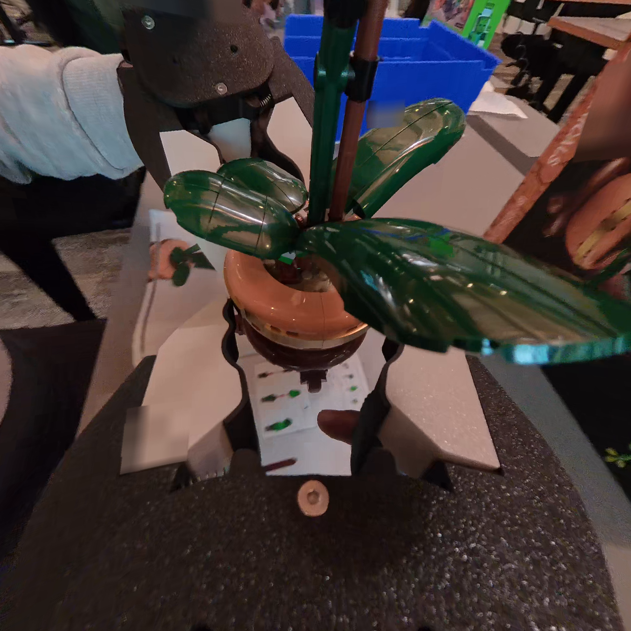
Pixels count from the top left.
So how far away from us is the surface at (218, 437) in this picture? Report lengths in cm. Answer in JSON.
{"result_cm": 6.5}

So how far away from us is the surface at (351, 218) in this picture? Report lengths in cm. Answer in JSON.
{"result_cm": 11.3}

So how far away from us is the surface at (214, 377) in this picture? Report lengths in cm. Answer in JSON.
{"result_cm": 7.9}

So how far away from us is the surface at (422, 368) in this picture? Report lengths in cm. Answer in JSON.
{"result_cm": 8.3}

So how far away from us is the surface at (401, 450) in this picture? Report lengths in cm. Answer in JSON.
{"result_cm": 6.8}

